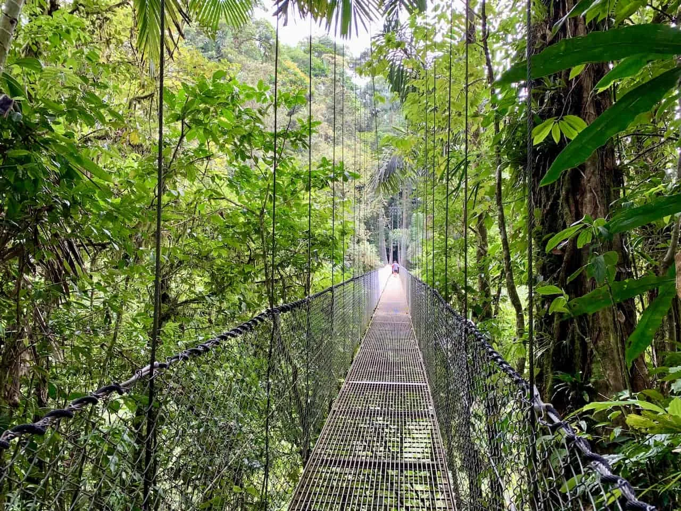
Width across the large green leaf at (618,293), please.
Around 0.08 meters, I'd say.
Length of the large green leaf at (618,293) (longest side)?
It comes to about 0.45 meters.
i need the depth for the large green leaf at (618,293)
Roughly 1.86 meters from the viewpoint.
